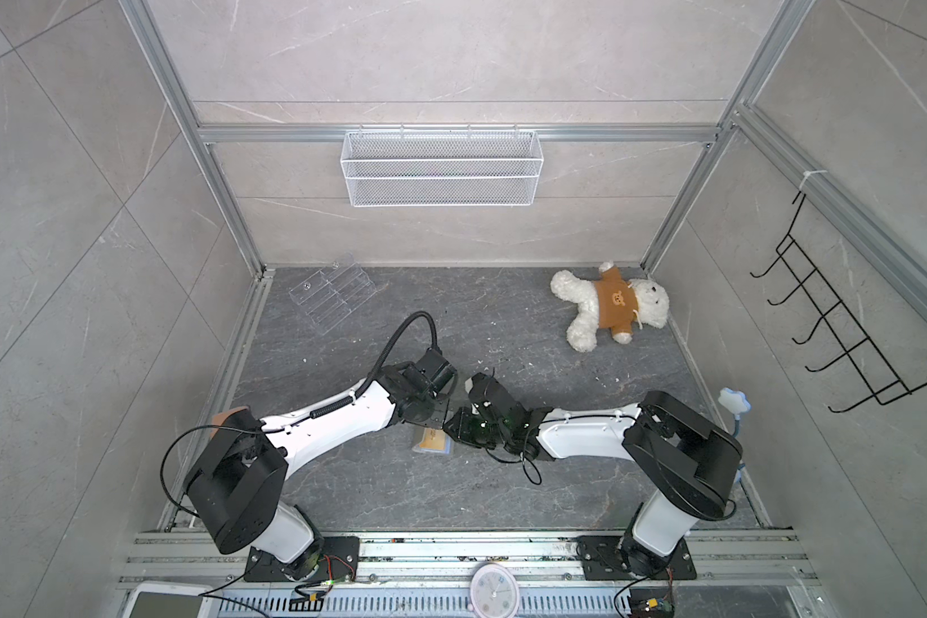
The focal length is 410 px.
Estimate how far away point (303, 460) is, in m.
0.481
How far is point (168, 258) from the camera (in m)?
0.848
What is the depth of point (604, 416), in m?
0.563
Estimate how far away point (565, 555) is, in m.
0.764
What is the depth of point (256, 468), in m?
0.426
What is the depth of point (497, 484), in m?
0.837
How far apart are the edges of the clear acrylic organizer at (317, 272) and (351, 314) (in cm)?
14.3
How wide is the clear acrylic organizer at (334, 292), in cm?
19.6
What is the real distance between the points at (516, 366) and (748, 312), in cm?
52.0
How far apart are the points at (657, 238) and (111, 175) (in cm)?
129.3
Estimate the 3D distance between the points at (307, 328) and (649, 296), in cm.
89.1
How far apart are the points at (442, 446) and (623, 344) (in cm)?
53.8
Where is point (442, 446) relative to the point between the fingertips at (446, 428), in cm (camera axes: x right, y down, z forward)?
-1.0, 3.2, -2.1
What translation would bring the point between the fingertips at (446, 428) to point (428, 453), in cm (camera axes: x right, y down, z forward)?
-3.9, 4.9, -1.7
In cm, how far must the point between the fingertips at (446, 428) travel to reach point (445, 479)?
10.3
